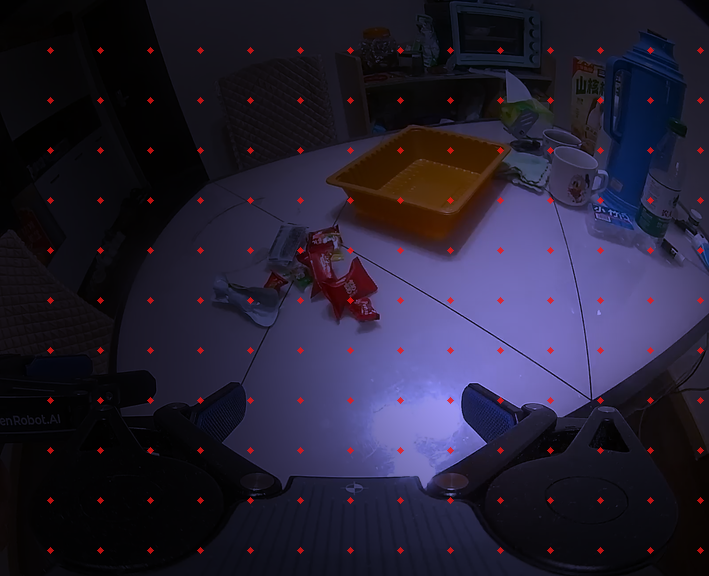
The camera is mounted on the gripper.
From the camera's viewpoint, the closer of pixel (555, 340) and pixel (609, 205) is pixel (555, 340).
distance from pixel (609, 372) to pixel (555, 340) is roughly 0.080 metres
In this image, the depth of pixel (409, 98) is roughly 1.371 metres.
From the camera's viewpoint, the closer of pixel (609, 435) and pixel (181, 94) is pixel (609, 435).
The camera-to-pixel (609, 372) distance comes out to 0.285 metres.
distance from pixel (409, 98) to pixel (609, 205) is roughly 1.249 metres
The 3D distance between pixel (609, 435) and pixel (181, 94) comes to 1.684 metres.
